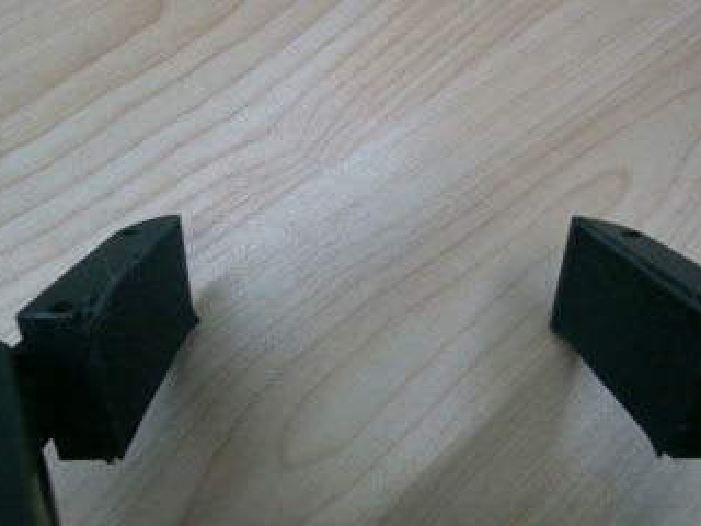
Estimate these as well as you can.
[request] Please determine whether the point at (658,268) is closer to the camera than the point at (662,174).
[reply] Yes
[request] How far off is the point at (165,71) from whoever took this picture? Answer in cm.
[reply] 13.3
[request] Could you check which is nearer to the camera, the point at (415,97) or the point at (150,378)?
[reply] point at (150,378)
[request] Check: the point at (483,310) nearer than 4.6 cm to camera?
[reply] No
[request] How far away does the point at (106,185) sit from the point where this was shot? Answer in cm.
[reply] 11.9
[request] I need the actual distance from the point at (483,310) to the point at (662,174), not the on-screen one. Answer in cm.
[reply] 6.4
